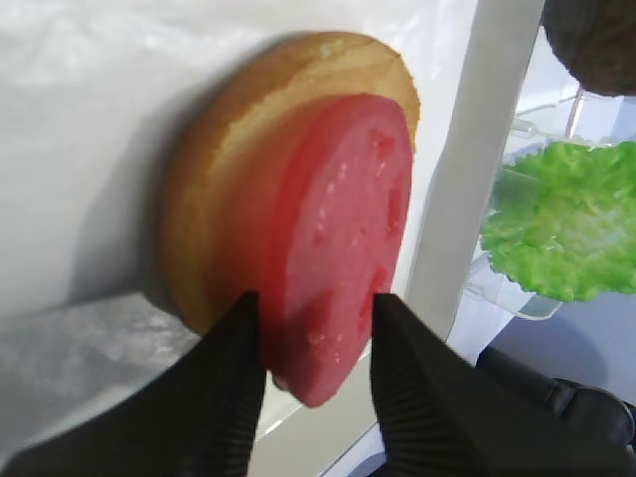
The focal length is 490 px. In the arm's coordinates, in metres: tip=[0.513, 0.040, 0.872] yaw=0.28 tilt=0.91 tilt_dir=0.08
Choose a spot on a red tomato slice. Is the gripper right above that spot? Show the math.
Red tomato slice: at (341, 203)
Where the gripper would land: (319, 325)
Gap right in the picture ≈ 0.012 m
Gap up in the picture ≈ 0.030 m
Picture right, in the arm's axes = (cos(yaw), sin(yaw)) = (cos(0.28), sin(0.28)) = (0.961, 0.276)
Picture up, in the arm's axes = (-sin(yaw), cos(yaw)) = (-0.276, 0.961)
Move = gap right × picture right + gap up × picture up = 0.012 × (0.961, 0.276) + 0.030 × (-0.276, 0.961) = (0.003, 0.032) m
New position = tip + move = (0.513, 0.040) + (0.003, 0.032) = (0.516, 0.072) m
Distance to move = √(0.003² + 0.032²) = 0.032 m
Lined up (within 0.02 m)? 0.032 ≥ 0.02, so no
